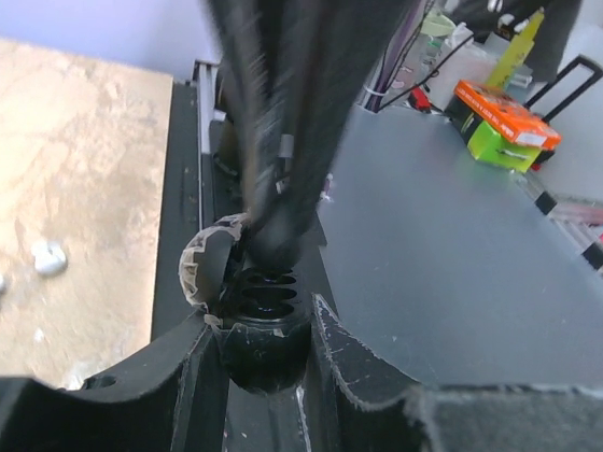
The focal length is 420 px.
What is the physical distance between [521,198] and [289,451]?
21.98 inches

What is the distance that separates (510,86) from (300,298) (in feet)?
2.824

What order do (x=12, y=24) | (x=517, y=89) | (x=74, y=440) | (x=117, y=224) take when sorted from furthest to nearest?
1. (x=517, y=89)
2. (x=12, y=24)
3. (x=117, y=224)
4. (x=74, y=440)

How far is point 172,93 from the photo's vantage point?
1.944 feet

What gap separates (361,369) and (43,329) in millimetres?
270

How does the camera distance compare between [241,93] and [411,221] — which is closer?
[241,93]

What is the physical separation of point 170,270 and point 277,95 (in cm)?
28.6

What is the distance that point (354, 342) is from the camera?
99 millimetres

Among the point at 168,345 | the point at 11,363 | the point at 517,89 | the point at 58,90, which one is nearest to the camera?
the point at 168,345

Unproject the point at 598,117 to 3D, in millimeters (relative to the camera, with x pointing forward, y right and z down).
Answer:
(2083, 1455, -530)

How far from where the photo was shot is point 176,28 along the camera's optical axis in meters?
0.633

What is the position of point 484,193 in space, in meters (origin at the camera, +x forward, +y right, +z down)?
(0.626, 0.270, -0.048)

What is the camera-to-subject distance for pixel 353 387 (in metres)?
0.070

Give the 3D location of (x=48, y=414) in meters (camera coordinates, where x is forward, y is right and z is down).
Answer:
(0.034, -0.021, 0.016)

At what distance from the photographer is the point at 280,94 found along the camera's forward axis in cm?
9.3

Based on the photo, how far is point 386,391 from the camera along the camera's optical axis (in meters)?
0.068

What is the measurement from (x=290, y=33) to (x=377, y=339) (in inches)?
12.01

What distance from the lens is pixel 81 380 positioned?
0.258m

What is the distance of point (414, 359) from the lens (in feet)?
1.137

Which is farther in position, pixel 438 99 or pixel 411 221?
pixel 438 99

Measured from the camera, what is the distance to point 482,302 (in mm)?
432

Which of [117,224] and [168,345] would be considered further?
[117,224]
